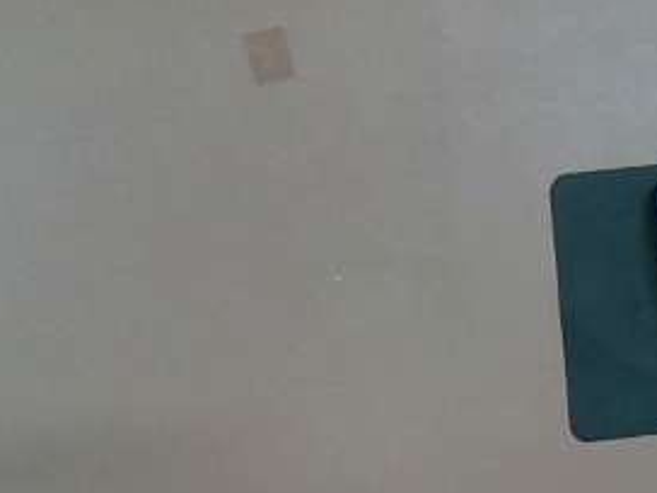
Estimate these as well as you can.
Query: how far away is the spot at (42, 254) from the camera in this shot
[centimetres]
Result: approximately 56.1 cm
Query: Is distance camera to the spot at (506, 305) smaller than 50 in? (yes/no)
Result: yes
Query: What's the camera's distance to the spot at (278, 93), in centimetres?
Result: approximately 55.4 cm
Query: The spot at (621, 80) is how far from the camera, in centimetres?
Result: approximately 54.9 cm
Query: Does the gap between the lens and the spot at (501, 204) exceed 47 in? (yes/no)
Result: no
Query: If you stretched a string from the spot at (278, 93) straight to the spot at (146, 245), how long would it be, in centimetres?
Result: approximately 11.7 cm
